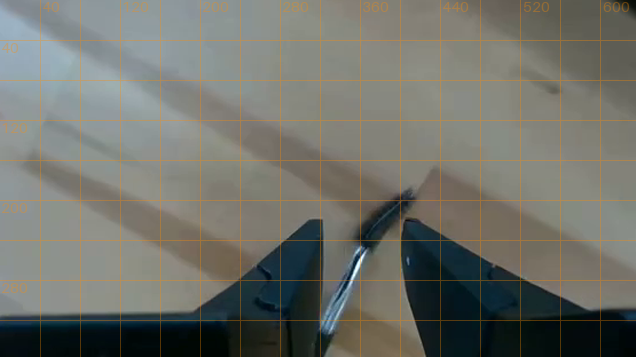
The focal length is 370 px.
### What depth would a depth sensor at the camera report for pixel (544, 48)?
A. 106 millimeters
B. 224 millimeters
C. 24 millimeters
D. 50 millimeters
A. 106 millimeters

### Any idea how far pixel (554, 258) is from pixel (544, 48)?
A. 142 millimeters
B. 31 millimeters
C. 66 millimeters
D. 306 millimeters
C. 66 millimeters

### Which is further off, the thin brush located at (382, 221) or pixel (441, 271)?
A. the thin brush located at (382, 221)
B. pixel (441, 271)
A. the thin brush located at (382, 221)

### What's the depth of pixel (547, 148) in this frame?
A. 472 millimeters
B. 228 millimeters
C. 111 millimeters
C. 111 millimeters

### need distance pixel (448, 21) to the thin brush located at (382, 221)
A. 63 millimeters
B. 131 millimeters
A. 63 millimeters

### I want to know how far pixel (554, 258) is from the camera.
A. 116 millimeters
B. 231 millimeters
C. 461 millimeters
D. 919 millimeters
A. 116 millimeters

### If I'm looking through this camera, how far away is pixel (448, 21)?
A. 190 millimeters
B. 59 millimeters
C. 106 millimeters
C. 106 millimeters

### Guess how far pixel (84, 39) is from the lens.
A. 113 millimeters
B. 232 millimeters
A. 113 millimeters

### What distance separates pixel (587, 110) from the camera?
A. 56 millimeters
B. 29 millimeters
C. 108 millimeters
C. 108 millimeters

